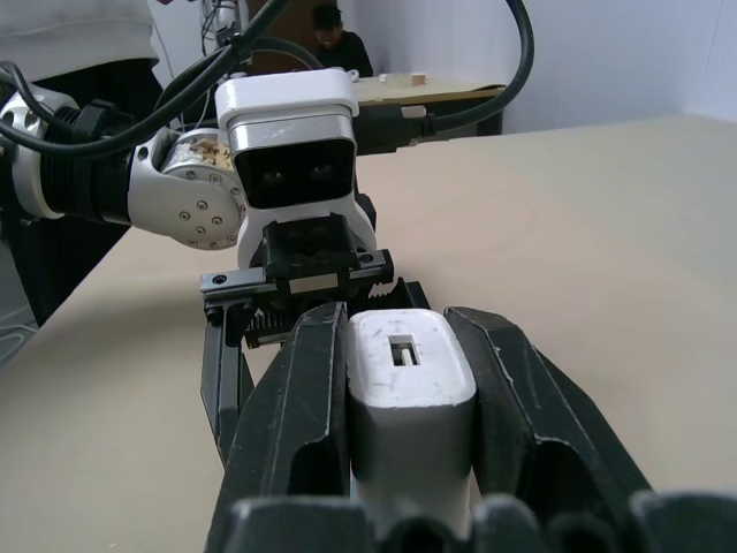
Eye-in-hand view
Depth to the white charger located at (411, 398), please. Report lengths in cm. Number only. 7.2
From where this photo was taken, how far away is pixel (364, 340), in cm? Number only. 8.6
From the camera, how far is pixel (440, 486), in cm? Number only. 7.7
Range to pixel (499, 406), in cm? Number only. 6.7
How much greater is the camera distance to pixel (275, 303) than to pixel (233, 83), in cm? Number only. 2.6
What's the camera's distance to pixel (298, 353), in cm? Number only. 7.3
